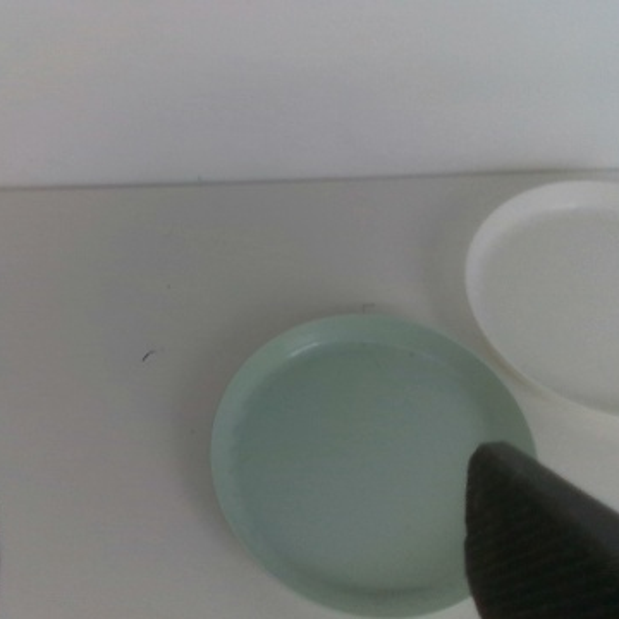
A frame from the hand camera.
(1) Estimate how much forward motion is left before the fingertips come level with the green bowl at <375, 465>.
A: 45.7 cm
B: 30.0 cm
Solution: B
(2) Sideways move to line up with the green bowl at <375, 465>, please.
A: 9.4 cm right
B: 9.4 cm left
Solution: A
